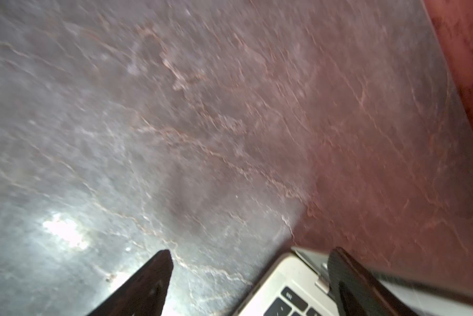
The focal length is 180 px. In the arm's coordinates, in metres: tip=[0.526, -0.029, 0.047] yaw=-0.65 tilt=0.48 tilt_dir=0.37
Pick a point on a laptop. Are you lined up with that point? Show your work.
Laptop: at (291, 291)
Going straight down, the gripper lands at: (239, 229)
Gap right in the image ≈ 0.036 m
Gap up in the image ≈ -0.042 m
Image right, in the arm's axes = (cos(yaw), sin(yaw)) = (cos(-0.65), sin(-0.65)) = (0.796, -0.605)
Image up, in the arm's axes = (-sin(yaw), cos(yaw)) = (0.605, 0.796)
Move = gap right × image right + gap up × image up = 0.036 × (0.796, -0.605) + (-0.042) × (0.605, 0.796) = (0.003, -0.055) m
Goal = tip + move = (0.526, -0.029) + (0.003, -0.055) = (0.529, -0.084) m
Distance to move = √(0.003² + (-0.055)²) = 0.055 m
Lined up (within 0.02 m)? 0.055 ≥ 0.02, so no
